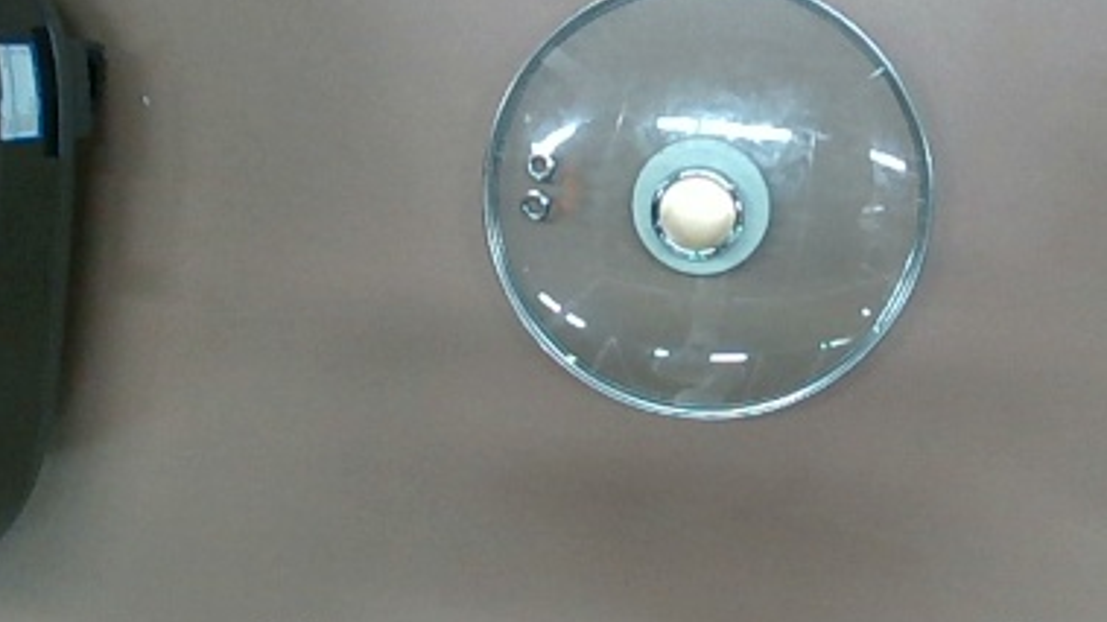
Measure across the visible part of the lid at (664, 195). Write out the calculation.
Real size ≈ 23.8 cm
Edge pixels: (486, 195), (930, 195)
Size in pixels = 930 − 486 = 444 px
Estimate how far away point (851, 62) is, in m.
0.598
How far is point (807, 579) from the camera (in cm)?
62.9
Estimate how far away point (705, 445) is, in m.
0.623
